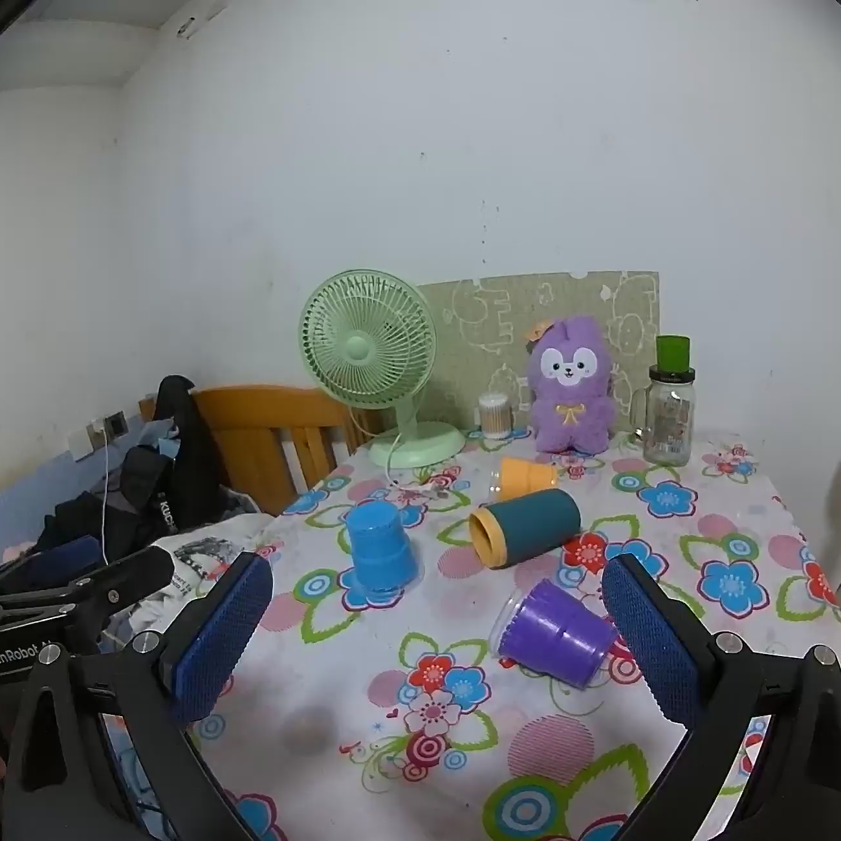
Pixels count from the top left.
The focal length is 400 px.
Q: The purple cup seen at (559, 631) — depth, in cm? Roughly is fine.
A: 24
Q: real length of the blue cup seen at (380, 547), in cm? Roughly is fine.
A: 9
Q: What's the grasp width for the blue cup seen at (380, 547), in cm? Roughly is fine.
A: 6
Q: Camera distance of the orange cup seen at (525, 477), in cm? Roughly is fine.
A: 46
